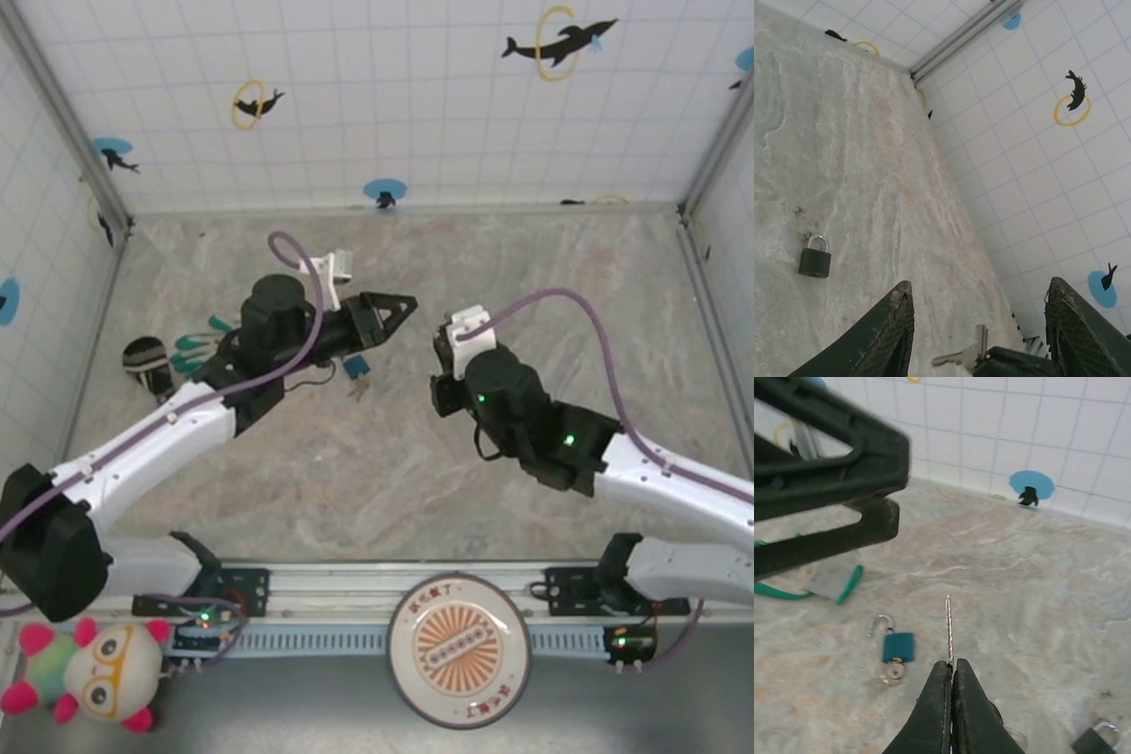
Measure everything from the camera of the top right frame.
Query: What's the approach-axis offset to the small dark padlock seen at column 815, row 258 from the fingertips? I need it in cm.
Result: It's 20.3 cm.
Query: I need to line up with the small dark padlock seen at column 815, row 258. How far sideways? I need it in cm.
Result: Should be 18.6 cm to the left.
